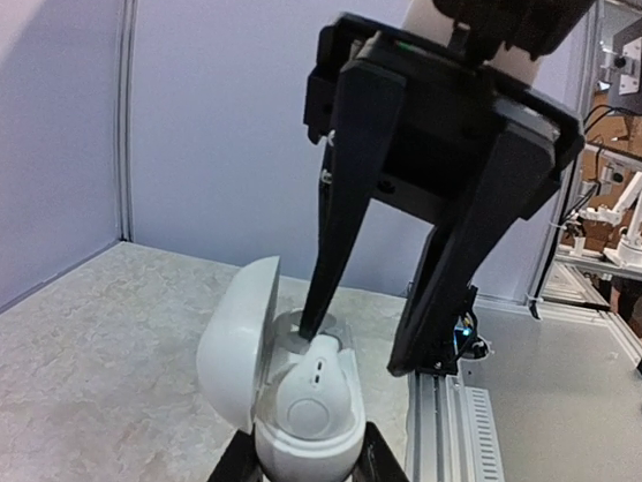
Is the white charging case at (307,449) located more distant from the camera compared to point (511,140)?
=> No
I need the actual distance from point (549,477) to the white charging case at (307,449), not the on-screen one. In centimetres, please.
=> 49.9 centimetres
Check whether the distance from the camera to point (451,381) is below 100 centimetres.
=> Yes
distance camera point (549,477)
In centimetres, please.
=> 37.9 centimetres
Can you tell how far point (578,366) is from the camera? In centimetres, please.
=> 60.7 centimetres
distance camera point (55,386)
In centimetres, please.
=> 42.8 centimetres
